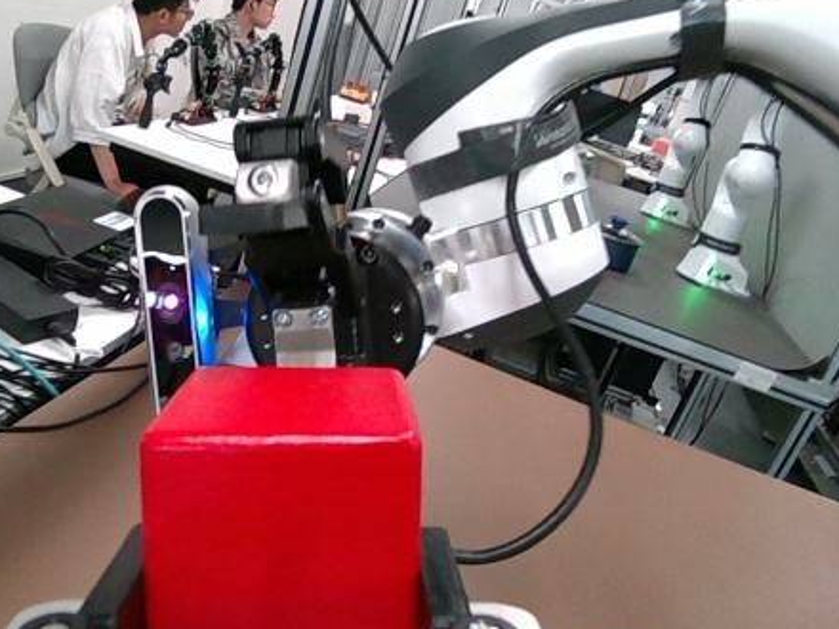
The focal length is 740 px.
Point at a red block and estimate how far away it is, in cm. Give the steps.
Position in the image: (279, 469)
Edges: (143, 527), (418, 527)
Size in the image = 418 - 143 = 275 px
Real size ≈ 4.8 cm
Depth = focal length · real size / size in the image = 740 · 4.8 / 275 = 12.9 cm
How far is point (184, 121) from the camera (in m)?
2.600
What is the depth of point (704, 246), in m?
2.473
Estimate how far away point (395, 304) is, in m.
0.379
